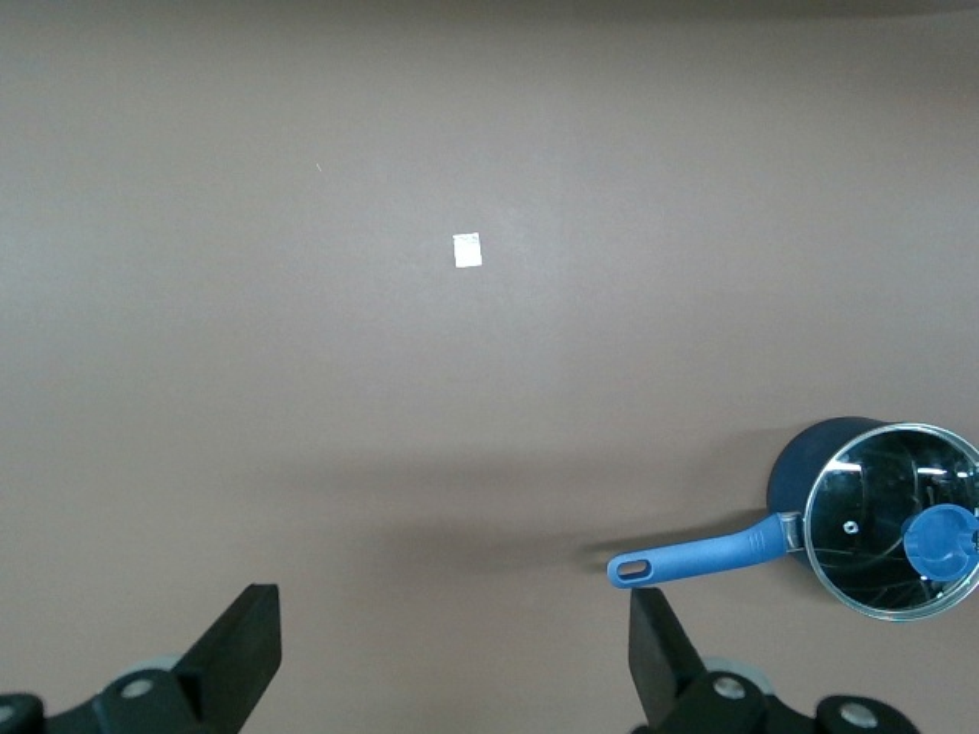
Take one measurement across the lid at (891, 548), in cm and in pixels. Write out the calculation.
Physical span ~ 16.5 cm
Endpoints: (891, 425), (891, 618)
Apparent span = 618 - 425 = 193 px
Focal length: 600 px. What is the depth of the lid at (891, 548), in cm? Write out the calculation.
Distance from the camera = focal length * physical span / apparent span = 600 * 16.5 / 193 = 51.3 cm
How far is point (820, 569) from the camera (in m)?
0.500
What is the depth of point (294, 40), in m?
0.552
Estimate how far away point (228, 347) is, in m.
0.568
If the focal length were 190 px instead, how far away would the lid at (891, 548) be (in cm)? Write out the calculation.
Distance from the camera = focal length * physical span / apparent span = 190 * 16.5 / 193 = 16.2 cm
